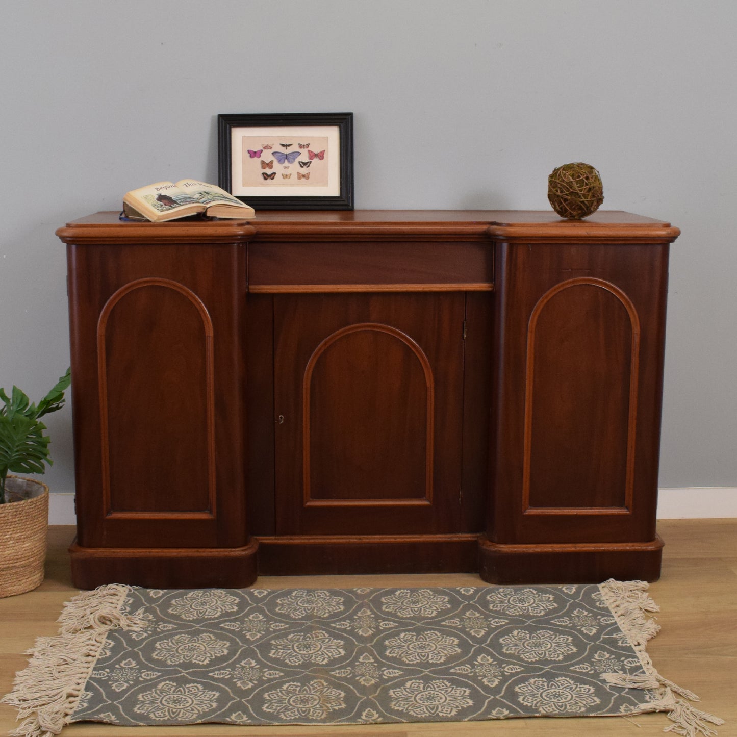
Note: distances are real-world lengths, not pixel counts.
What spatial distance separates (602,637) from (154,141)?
5.90 feet

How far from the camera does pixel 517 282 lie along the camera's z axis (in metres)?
2.22

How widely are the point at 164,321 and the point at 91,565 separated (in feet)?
2.16

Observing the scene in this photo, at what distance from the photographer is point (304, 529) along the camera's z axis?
239 centimetres

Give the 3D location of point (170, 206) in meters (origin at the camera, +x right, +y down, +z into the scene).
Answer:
(-0.48, -0.39, 2.18)

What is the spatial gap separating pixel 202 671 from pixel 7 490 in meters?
0.93

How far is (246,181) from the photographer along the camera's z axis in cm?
259

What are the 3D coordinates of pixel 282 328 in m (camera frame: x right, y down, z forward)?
(-0.22, -0.10, 2.30)

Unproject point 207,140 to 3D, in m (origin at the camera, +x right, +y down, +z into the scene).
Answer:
(-0.46, -0.66, 2.59)

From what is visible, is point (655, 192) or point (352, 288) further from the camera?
point (655, 192)

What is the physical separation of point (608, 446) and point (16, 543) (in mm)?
1525

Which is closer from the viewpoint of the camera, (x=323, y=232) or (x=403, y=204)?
(x=323, y=232)

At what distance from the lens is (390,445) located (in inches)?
92.7

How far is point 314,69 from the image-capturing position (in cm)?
256

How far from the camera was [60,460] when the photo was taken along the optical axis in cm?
274

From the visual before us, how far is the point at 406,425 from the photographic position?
2350 mm

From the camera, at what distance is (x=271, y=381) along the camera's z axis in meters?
2.33

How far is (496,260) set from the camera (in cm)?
224

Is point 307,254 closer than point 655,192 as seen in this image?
Yes

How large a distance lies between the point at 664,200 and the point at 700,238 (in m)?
0.16

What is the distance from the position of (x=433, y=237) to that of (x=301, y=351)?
0.45 m
